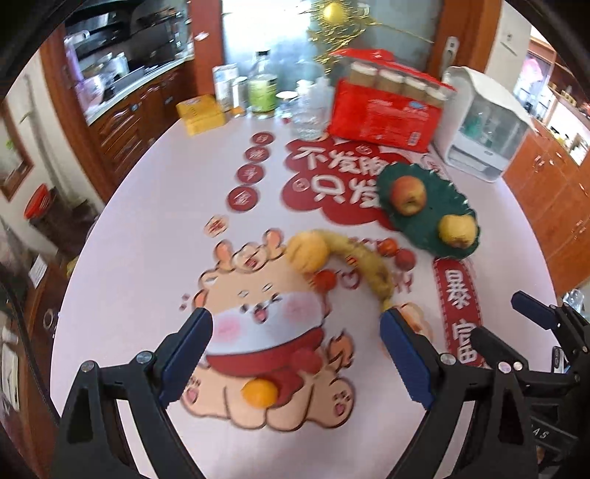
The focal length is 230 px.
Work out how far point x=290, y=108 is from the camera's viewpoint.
50.2 cm
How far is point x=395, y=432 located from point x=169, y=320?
32.3 cm
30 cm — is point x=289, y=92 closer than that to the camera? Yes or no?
no
